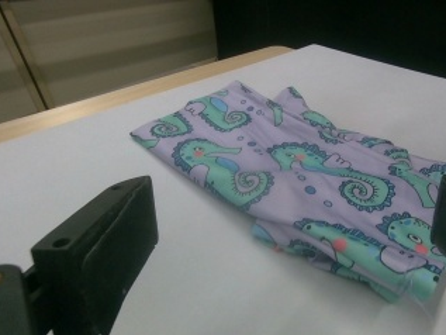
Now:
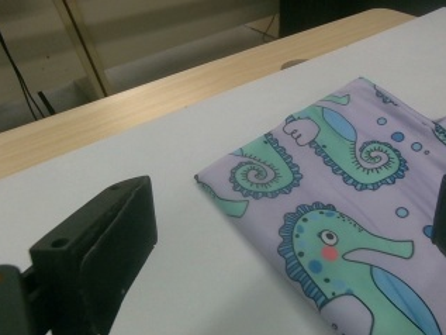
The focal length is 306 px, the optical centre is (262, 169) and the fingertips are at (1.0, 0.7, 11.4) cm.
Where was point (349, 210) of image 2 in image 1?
[214, 139]
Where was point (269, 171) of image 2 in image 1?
[173, 127]
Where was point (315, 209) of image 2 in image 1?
[196, 140]
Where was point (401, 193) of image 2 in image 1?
[242, 131]
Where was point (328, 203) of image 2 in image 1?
[204, 138]
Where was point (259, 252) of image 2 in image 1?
[162, 161]
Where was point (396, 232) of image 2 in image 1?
[234, 145]
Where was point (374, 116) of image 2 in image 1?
[240, 99]
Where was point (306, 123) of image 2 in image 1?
[198, 104]
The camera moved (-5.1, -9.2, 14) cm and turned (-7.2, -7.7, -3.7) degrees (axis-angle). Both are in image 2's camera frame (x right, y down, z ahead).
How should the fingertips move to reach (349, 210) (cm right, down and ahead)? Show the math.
Match in image 1: (214, 139)
Lens distortion: small
With the camera's turn undone = (214, 139) rotated by (7.2, 7.7, 3.7) degrees = (258, 98)
Shift in y = 98 − 210 = -112 px
Pixels from centre = 98 − 169 = -71 px
Depth = (focal length × move down − pixels from centre × move ahead) ÷ shift = (306 × (-9.2) − (-71) × 14) ÷ (-112) = (-2815.2 − (-994)) ÷ (-112) = -1821.2 ÷ (-112) = 16.3 cm
Right of the camera = (x − centre x) × depth ÷ focal length = (349 − 262) × 16.3 ÷ 306 = 4.6 cm
Down from the camera = (y − centre y) × depth ÷ focal length = (210 − 169) × 16.3 ÷ 306 = 2.2 cm
Offset = (right, down, depth) − fingertips = (4.6, 2.2, 16.3) − (1.0, 0.7, 11.4) = (3.6, 1.5, 4.9) cm
If I closed now, would that point be between the fingertips? no
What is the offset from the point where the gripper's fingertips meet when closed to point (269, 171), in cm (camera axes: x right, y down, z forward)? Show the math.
Match in image 1: (173, 127)
Lens distortion: small
With the camera's turn undone = (173, 127) rotated by (7.2, 7.7, 3.7) degrees = (219, 84)
Shift in y = 84 − 171 = -87 px
Pixels from centre = 84 − 169 = -85 px
Depth = (focal length × move down − pixels from centre × move ahead) ÷ shift = (306 × (-9.2) − (-85) × 14) ÷ (-87) = (-2815.2 − (-1190)) ÷ (-87) = -1625.2 ÷ (-87) = 18.7 cm
Right of the camera = (x − centre x) × depth ÷ focal length = (269 − 262) × 18.7 ÷ 306 = 0.4 cm
Down from the camera = (y − centre y) × depth ÷ focal length = (171 − 169) × 18.7 ÷ 306 = 0.1 cm
Offset = (right, down, depth) − fingertips = (0.4, 0.1, 18.7) − (1.0, 0.7, 11.4) = (-0.6, -0.6, 7.3) cm
If I closed now, would that point be between the fingertips? no
